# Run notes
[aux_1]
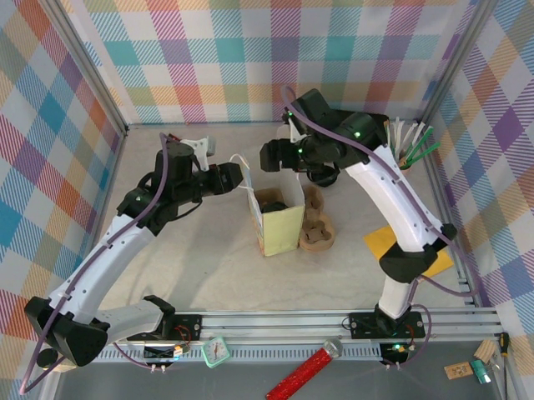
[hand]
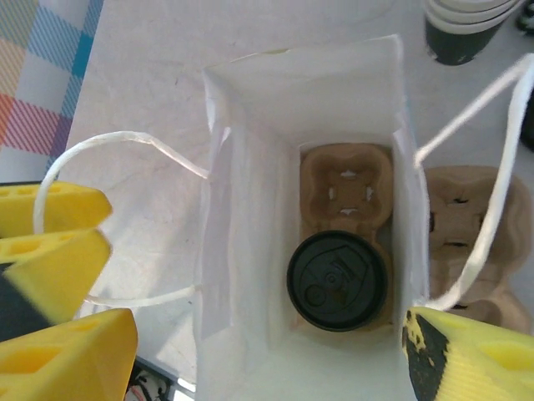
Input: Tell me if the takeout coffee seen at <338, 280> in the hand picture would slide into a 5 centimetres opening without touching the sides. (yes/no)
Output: No.
